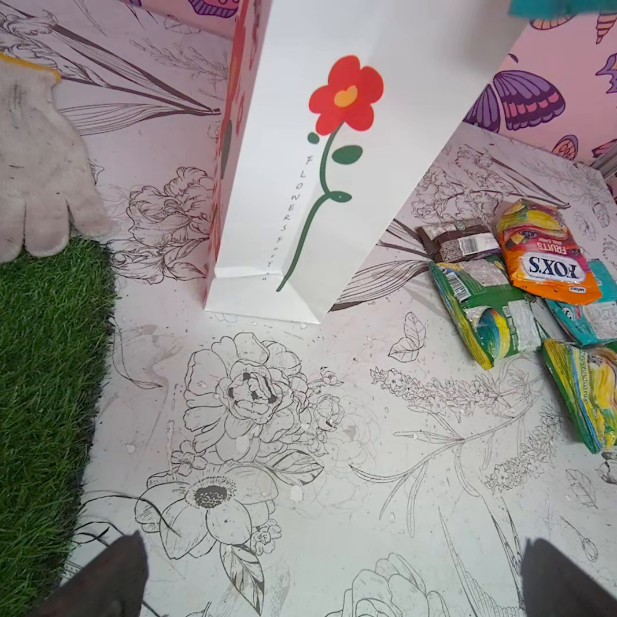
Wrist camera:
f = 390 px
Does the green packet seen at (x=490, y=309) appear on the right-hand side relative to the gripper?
Yes
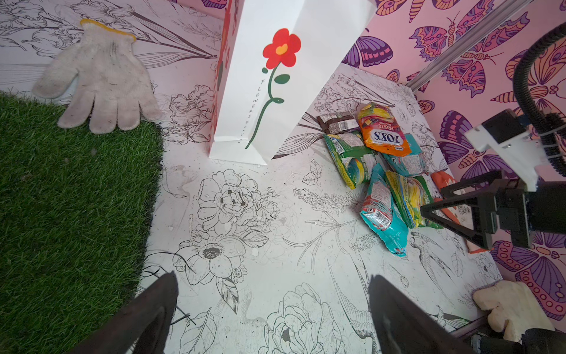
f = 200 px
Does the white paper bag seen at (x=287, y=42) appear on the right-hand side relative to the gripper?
Yes
